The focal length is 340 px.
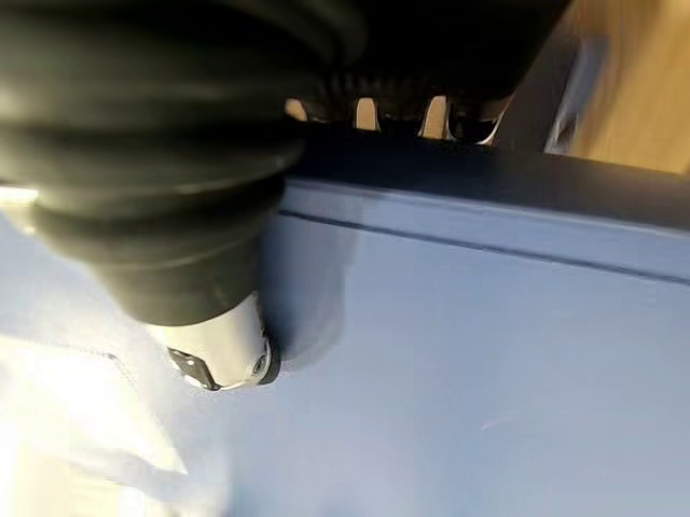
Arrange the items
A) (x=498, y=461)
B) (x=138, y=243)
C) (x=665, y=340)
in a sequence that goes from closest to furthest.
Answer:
(x=138, y=243)
(x=665, y=340)
(x=498, y=461)

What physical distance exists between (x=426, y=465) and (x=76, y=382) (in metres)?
0.174

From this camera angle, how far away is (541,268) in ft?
0.279

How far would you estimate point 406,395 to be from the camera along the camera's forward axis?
0.128 m

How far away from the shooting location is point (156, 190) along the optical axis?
6.3cm

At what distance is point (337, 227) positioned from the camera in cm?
9.0

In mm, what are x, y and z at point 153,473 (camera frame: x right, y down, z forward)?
(-119, 135, 230)

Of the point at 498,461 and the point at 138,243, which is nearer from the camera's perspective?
the point at 138,243

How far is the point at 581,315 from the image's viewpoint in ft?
0.300

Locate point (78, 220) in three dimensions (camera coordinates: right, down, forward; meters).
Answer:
(-0.048, -0.010, 0.065)

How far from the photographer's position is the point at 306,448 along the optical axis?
16.8cm

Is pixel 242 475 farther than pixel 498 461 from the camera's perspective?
Yes

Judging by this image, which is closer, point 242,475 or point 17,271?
point 17,271

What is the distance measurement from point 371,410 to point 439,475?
0.050m

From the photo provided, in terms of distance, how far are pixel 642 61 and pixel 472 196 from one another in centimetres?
41.7

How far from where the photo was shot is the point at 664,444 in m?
0.113

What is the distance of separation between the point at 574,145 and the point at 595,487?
42.8 cm

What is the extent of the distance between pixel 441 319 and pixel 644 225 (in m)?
0.052

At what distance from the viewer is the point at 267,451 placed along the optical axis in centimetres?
17.8

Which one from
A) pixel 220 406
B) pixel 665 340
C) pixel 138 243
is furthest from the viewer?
pixel 220 406

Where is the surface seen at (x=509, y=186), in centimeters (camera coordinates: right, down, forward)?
(4.6, -2.2, 8.7)

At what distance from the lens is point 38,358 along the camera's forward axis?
161 millimetres

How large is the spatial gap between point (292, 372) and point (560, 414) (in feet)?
0.314
